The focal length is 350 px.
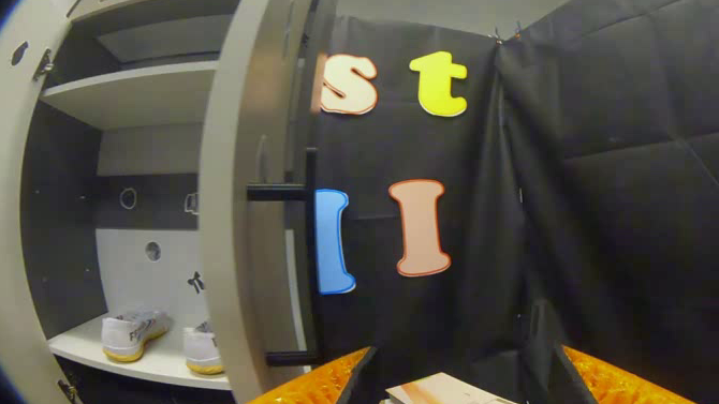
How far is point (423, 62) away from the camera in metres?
1.062

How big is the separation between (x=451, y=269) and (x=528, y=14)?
114.9 centimetres

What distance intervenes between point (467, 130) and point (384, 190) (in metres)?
0.355

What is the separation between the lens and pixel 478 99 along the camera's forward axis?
1.071 meters

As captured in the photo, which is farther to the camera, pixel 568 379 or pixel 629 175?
pixel 629 175

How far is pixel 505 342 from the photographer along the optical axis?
37.93 inches

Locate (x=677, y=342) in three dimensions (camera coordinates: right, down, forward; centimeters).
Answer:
(62.4, 34.3, 42.1)

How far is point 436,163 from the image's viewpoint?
1.027 m

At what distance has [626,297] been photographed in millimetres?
594

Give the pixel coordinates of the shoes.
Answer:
[132,333]

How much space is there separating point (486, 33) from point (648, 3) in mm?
726

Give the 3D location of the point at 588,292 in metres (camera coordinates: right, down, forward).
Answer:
(0.582, 0.274, 0.721)

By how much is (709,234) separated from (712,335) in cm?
23.9

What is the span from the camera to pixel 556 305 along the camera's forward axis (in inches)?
33.44

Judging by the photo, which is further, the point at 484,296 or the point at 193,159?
the point at 484,296

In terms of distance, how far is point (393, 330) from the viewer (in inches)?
37.62

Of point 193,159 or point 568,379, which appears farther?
point 193,159

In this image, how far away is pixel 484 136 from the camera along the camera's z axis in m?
1.056
